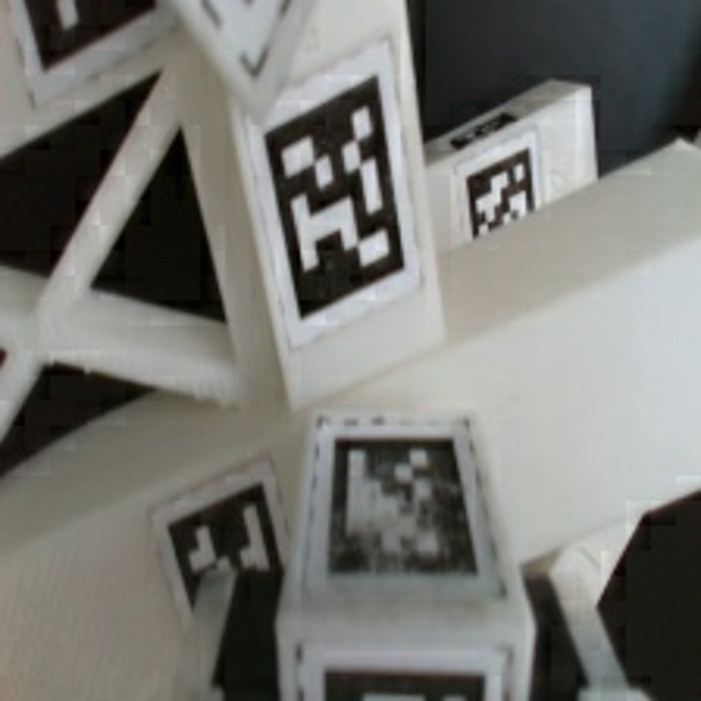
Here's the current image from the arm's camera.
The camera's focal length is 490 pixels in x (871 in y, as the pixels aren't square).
- point (x=536, y=320) observed depth (m): 0.09
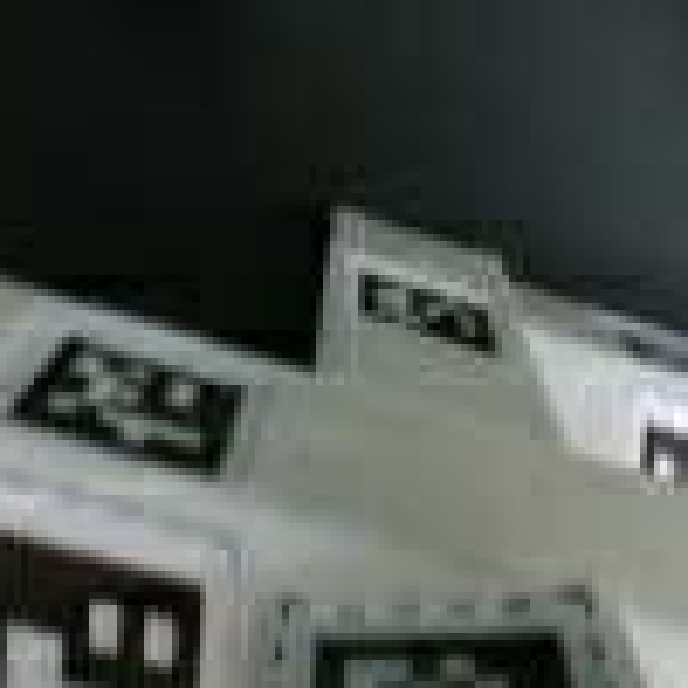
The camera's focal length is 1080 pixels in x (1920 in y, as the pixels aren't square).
- point (x=264, y=251) observed depth (m): 0.20
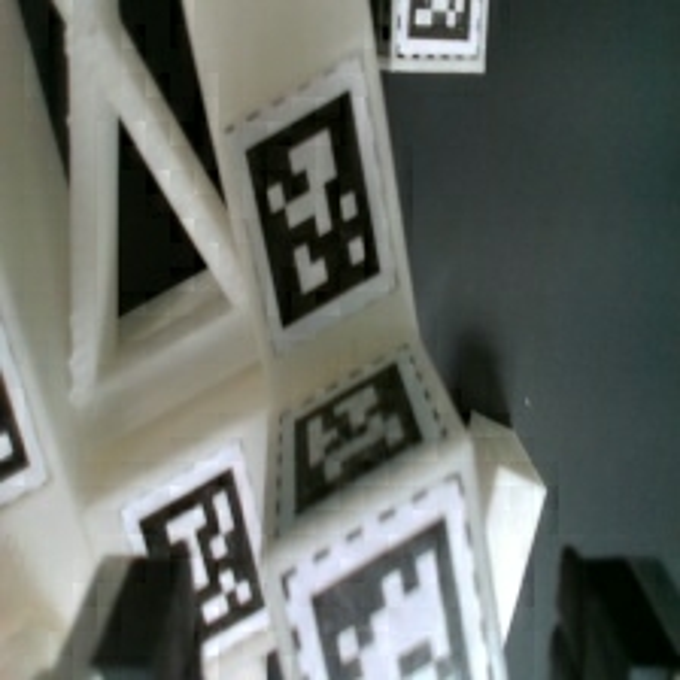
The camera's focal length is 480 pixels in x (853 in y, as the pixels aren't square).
- point (x=98, y=462) observed depth (m): 0.10
